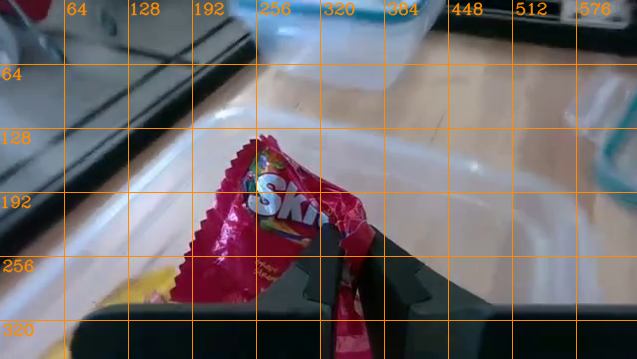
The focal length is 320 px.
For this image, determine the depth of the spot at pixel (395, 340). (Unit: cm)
6.6
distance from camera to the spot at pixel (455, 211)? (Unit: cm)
19.9
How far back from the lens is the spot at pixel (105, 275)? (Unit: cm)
19.3
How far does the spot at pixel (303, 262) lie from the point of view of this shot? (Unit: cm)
7.5
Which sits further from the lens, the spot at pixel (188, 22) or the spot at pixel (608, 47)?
spot at pixel (188, 22)
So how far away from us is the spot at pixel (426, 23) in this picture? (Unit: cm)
26.6
